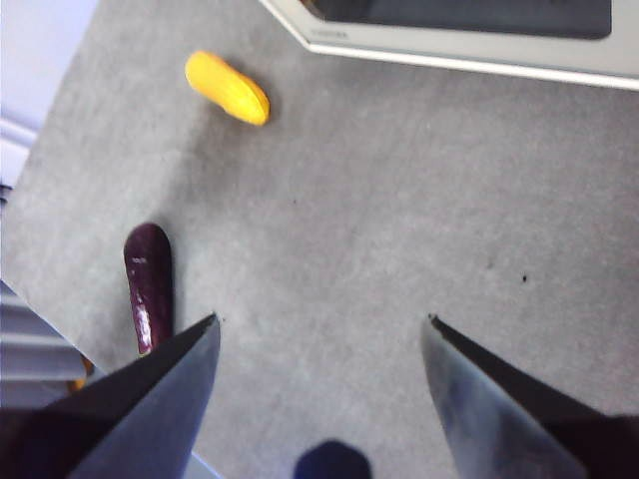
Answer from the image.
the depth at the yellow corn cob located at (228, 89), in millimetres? 460 mm
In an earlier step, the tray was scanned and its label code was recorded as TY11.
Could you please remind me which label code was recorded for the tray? The label code recorded for the tray was TY11.
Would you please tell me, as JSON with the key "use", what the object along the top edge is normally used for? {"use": "heating or cooking food"}
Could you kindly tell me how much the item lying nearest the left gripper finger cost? I'm sorry, but I can't tell what that item cost from the photo.
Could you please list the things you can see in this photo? I can see a dark purple eggplant, a yellow corn-like object and part of a pale appliance with a dark front, all on a grey mottled surface, along with two gripper fingers.
